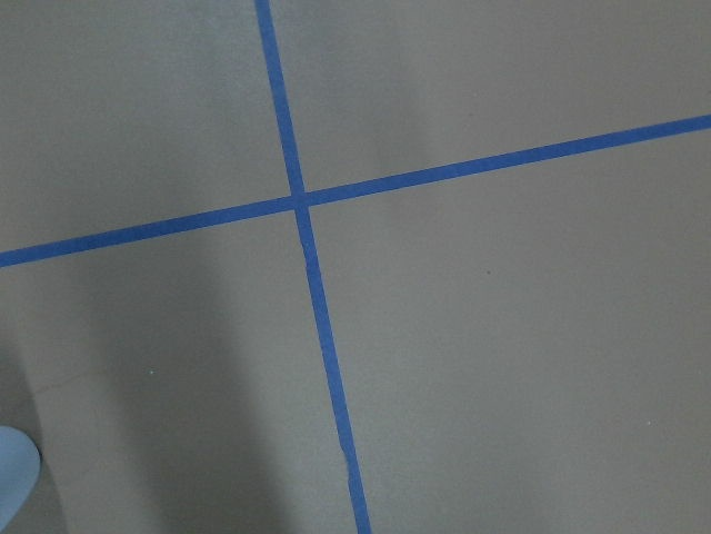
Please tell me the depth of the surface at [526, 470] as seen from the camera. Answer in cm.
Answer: 38.9 centimeters.
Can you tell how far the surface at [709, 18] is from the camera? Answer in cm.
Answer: 38.7 centimeters.
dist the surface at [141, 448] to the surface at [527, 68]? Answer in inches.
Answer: 15.4 inches.
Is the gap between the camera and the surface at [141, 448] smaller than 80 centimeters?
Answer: Yes.
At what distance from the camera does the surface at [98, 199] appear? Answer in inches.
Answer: 14.0 inches.
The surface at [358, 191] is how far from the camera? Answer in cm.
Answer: 37.0 centimeters.
